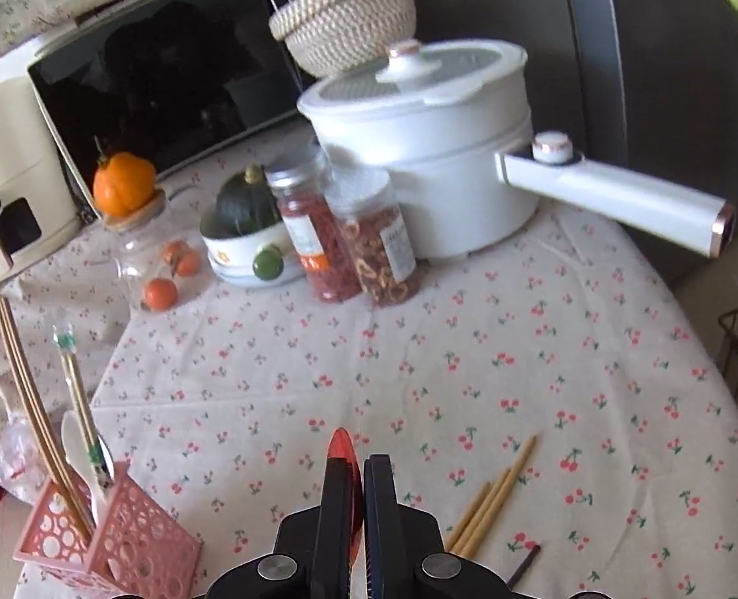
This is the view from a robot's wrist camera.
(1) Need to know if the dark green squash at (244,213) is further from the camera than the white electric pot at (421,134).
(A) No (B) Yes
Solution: B
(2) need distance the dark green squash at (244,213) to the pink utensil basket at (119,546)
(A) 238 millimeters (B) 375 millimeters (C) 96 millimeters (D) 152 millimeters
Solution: B
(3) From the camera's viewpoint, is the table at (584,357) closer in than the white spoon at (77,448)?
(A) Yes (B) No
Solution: B
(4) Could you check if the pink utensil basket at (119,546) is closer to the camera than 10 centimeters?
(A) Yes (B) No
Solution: B
